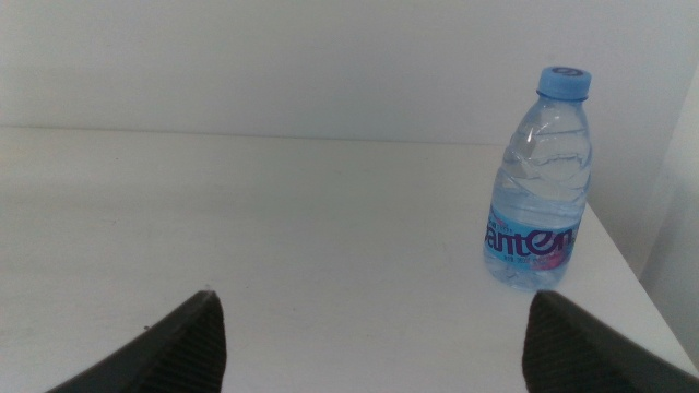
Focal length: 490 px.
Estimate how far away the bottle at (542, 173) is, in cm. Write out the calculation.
Physical span ≈ 16.6 cm
Opposite edges: (522, 289), (562, 67)
Apparent span = √((562 - 522)² + (289 - 67)²) = 226 px
Depth = focal length × physical span / apparent span = 490 × 16.6 / 226 = 36.0 cm
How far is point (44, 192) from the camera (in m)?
0.50
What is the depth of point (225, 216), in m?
0.47
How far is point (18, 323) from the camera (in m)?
0.34
